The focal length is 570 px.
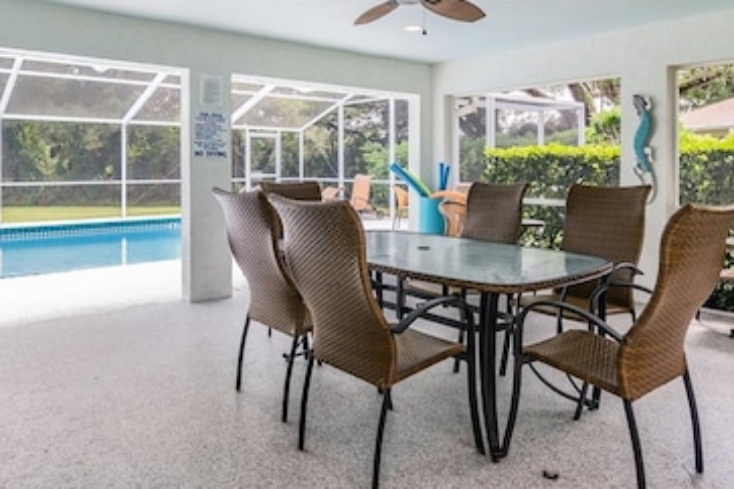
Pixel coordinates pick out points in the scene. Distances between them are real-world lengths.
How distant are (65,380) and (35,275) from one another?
3516 millimetres

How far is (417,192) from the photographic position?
21.1ft

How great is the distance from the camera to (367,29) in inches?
188

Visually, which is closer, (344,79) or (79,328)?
(79,328)

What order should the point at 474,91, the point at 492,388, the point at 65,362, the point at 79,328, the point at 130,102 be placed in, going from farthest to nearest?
the point at 130,102, the point at 474,91, the point at 79,328, the point at 65,362, the point at 492,388

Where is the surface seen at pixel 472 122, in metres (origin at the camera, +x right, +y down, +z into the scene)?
(1.29, -1.53, 6.82)

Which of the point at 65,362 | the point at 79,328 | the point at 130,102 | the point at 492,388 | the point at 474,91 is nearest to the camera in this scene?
the point at 492,388

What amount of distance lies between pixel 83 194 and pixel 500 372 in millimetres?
9378

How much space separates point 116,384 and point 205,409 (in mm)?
634

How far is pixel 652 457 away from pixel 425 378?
1.18 metres

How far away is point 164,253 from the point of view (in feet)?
26.5

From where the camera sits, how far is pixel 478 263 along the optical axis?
2.59m

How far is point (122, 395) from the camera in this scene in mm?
2965

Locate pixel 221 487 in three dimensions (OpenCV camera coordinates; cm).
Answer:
(-52, 85, 213)

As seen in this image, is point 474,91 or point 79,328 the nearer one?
point 79,328

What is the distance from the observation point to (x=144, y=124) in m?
9.42

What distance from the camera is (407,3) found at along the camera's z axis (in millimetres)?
2883

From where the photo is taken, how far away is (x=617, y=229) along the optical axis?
10.3 feet

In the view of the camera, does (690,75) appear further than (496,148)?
No

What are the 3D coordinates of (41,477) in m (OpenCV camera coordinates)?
(-1.20, 0.84, 2.20)

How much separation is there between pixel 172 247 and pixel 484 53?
5.46 metres

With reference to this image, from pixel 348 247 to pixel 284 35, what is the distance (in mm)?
3655

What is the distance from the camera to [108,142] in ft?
34.3
